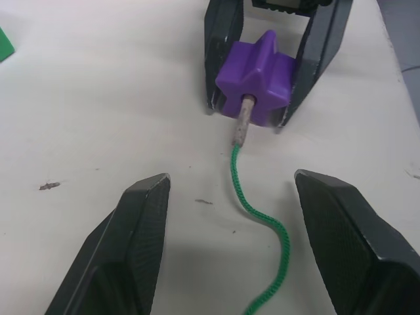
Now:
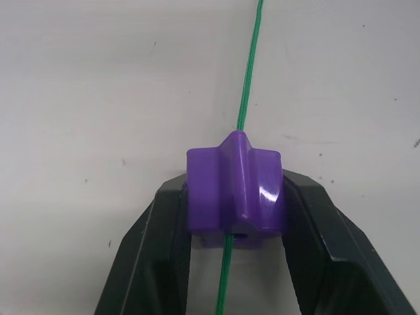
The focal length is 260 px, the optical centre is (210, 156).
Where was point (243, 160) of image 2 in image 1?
moved
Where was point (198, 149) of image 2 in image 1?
moved
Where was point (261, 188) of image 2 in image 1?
moved
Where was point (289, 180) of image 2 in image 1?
on the gripper
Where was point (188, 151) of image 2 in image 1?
moved
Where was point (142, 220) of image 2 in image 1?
on the gripper
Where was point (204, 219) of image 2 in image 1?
moved
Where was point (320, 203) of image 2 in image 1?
on the gripper
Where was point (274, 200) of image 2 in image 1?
moved
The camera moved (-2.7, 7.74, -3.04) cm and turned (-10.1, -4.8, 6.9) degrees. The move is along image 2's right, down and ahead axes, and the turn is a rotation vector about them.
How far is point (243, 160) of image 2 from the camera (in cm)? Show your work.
Same point in image 1: it moved, so can't triangulate
Depth by eye ≈ 7.7 cm
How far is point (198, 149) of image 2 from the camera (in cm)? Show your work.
Same point in image 1: it moved, so can't triangulate
Depth by eye ≈ 8.9 cm
